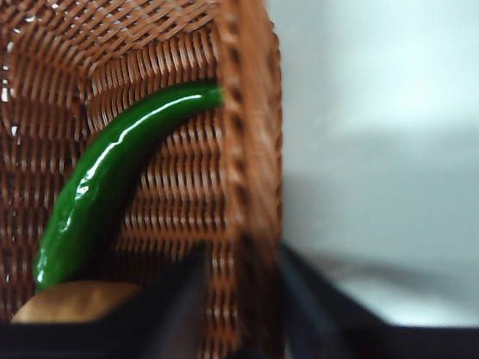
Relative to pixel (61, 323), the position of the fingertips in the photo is higher.
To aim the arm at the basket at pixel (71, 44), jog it 10.2 centimeters left and 6.0 centimeters up.
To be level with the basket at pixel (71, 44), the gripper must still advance 14.1 centimeters.
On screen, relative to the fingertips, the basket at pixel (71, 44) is higher.
